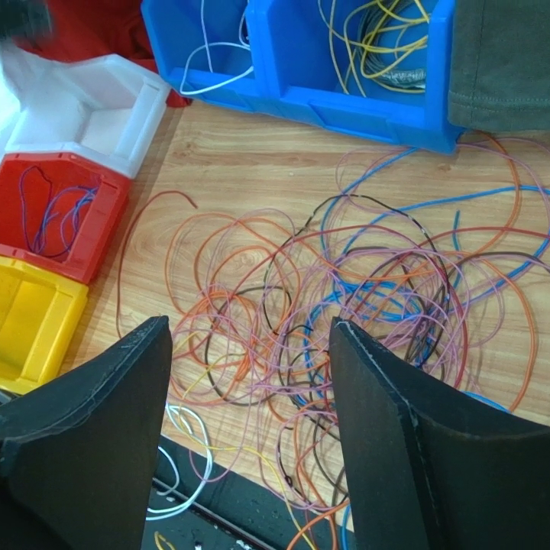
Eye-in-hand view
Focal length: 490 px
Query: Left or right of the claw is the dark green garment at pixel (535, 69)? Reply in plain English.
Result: Going by the photo, right.
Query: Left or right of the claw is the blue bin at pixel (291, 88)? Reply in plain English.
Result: Going by the photo, right.
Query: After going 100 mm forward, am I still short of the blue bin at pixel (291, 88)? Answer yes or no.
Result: yes
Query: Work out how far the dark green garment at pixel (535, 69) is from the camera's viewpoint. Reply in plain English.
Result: Estimated at 255 mm.
